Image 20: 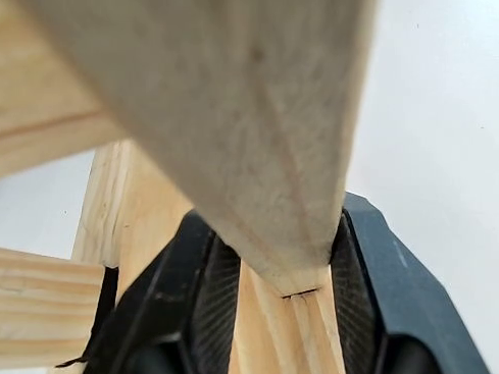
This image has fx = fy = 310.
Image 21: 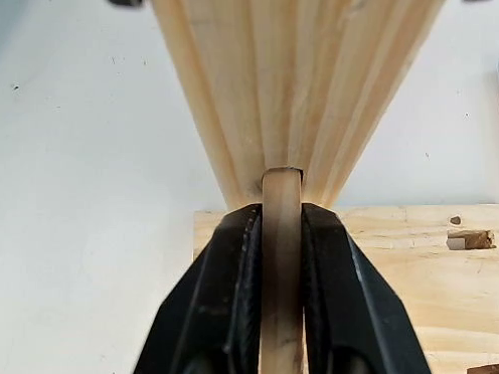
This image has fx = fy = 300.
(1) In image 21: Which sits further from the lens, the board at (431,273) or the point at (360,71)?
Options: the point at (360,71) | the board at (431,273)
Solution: the board at (431,273)
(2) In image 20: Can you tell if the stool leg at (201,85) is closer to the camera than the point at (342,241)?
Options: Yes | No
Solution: Yes
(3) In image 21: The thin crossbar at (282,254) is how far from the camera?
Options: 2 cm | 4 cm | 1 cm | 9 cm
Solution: 9 cm
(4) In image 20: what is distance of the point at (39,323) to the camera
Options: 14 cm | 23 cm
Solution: 14 cm
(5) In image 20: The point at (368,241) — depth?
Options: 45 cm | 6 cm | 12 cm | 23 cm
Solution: 6 cm
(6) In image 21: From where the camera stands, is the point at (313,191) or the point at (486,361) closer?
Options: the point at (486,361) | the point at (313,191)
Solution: the point at (313,191)
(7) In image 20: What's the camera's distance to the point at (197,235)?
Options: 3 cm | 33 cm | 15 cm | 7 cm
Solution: 7 cm
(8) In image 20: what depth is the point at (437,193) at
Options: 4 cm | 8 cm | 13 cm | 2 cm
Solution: 13 cm
